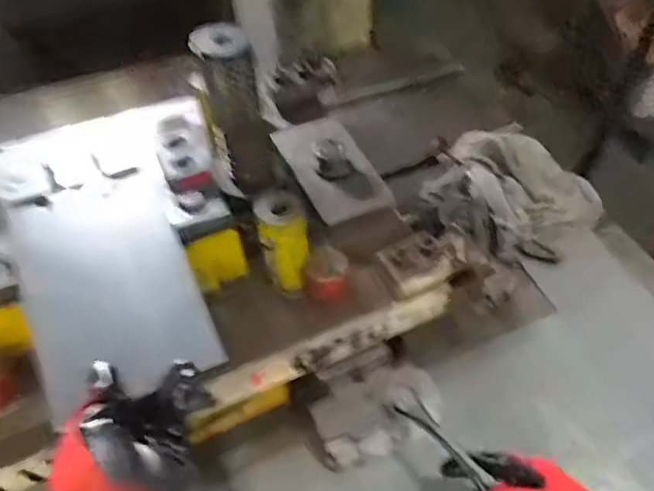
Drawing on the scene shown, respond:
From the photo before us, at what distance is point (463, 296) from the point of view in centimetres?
67.9

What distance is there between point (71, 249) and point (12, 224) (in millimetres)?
59

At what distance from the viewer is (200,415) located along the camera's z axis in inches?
21.24

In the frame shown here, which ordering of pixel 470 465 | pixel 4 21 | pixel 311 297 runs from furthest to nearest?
1. pixel 4 21
2. pixel 311 297
3. pixel 470 465

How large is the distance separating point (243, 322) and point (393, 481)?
210 mm

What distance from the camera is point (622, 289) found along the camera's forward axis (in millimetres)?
701

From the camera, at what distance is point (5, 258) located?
1.623 feet

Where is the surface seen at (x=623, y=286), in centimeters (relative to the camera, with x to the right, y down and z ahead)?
(37.3, 5.2, 70.2)

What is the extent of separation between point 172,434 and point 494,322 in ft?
1.358

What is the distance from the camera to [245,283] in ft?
1.827

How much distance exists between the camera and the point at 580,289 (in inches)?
28.20

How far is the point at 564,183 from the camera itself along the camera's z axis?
771 mm

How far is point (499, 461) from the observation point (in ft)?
1.559

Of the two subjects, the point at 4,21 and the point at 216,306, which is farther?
the point at 4,21

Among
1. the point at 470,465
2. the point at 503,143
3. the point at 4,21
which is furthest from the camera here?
the point at 4,21

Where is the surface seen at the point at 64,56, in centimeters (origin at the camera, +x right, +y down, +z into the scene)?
(-86.2, -62.7, 202.9)

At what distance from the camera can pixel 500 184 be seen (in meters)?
0.767

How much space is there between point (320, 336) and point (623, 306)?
0.403 metres

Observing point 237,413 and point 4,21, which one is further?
point 4,21

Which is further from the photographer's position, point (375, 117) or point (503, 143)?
point (375, 117)

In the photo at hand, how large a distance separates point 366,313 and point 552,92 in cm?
241.8

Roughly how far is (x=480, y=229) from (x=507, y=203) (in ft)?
0.161

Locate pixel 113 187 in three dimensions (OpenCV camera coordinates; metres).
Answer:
(-0.189, -0.051, 0.543)
